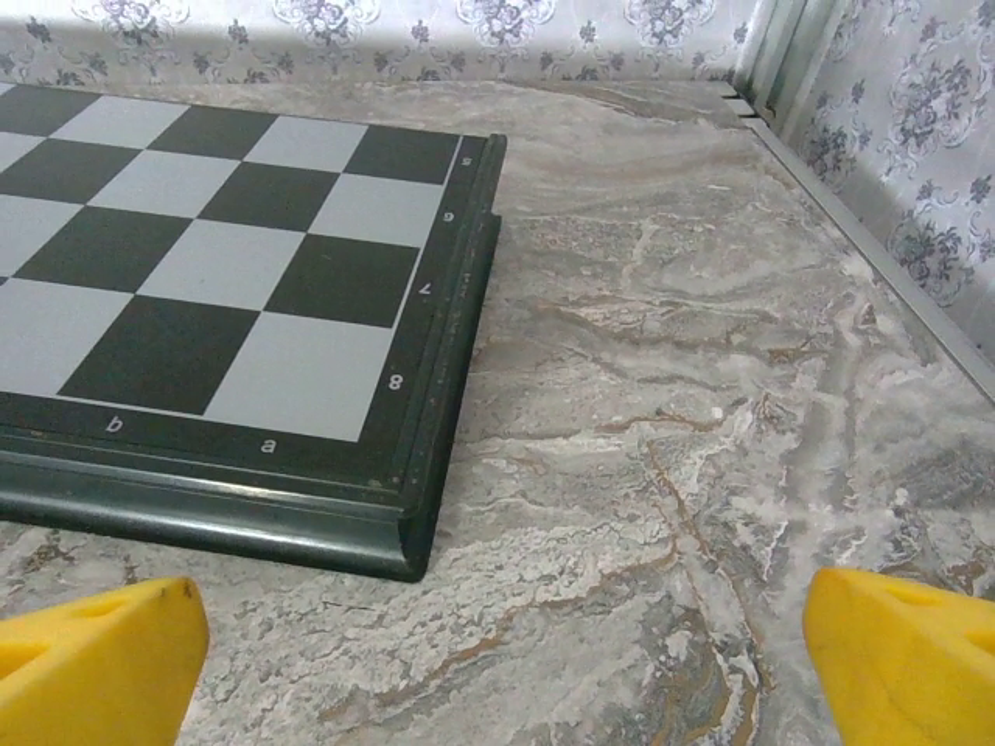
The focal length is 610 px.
**Question:** Would cropping away the left half of the photo leave the part of the chessboard at 243,291 in it?
**Answer:** no

**Question:** If the gripper closed right now aiming at the metal strip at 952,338, on which side of the gripper, from the camera's view, would the metal strip be left behind, left or right?
**Answer:** right

